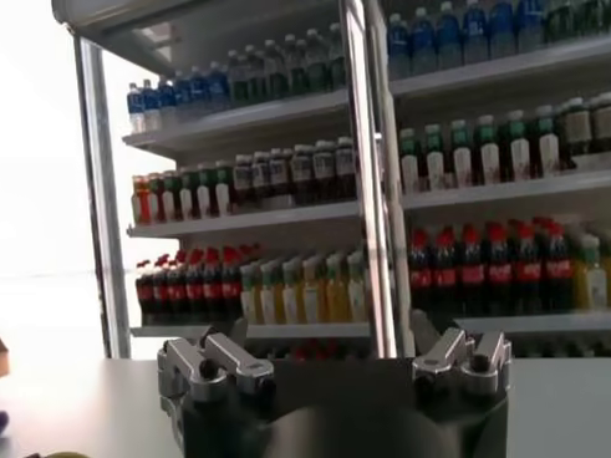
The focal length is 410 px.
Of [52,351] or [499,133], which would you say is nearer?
[499,133]

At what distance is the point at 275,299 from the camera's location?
1306mm

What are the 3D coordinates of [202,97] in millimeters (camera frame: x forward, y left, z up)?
(1465, 362, 460)

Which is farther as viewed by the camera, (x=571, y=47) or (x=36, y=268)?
(x=36, y=268)

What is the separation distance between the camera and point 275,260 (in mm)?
1408

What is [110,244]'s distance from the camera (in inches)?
91.43

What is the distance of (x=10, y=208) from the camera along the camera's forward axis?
2.640 meters

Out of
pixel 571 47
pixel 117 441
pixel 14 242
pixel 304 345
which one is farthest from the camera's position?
pixel 14 242

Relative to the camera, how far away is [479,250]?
3.642 feet

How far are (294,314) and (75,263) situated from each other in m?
1.770

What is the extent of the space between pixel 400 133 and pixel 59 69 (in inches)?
85.66

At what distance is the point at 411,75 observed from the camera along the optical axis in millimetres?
1211

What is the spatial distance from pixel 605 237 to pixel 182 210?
4.210 ft

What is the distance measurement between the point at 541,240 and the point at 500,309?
0.210 metres

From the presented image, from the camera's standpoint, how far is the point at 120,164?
7.633 feet

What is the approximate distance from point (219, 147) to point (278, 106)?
0.463m

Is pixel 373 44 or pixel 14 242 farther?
pixel 14 242

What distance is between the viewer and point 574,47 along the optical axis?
3.464ft

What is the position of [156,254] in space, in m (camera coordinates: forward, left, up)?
(2.196, 0.784, -0.135)

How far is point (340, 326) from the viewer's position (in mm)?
1208

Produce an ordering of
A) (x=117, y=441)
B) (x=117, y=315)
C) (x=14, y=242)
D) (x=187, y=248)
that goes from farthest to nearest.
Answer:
1. (x=14, y=242)
2. (x=117, y=315)
3. (x=187, y=248)
4. (x=117, y=441)

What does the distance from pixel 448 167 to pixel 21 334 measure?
109.74 inches

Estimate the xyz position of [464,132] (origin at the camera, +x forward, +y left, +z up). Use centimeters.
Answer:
(115.1, -45.1, 27.2)
